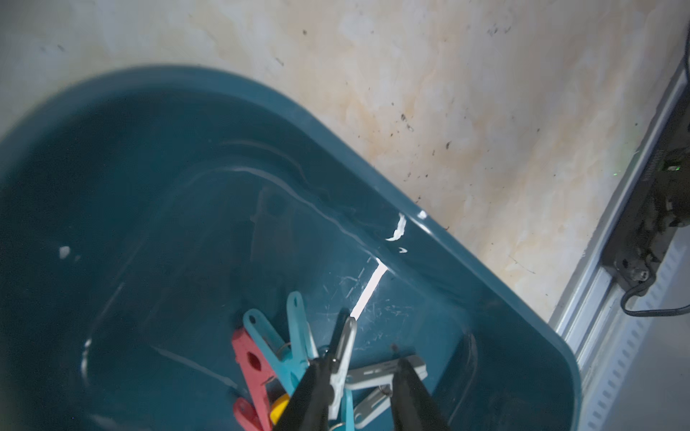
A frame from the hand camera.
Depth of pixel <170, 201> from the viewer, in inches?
4.4 inches
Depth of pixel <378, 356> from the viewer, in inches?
6.3 inches
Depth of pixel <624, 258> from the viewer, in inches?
8.5 inches
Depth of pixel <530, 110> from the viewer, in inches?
7.0 inches
